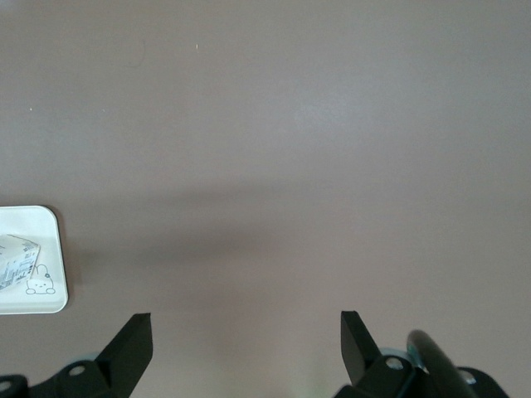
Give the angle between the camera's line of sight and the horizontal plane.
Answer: 80 deg
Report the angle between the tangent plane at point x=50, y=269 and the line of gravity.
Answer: 89 deg
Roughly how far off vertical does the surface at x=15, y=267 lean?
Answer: 22 deg
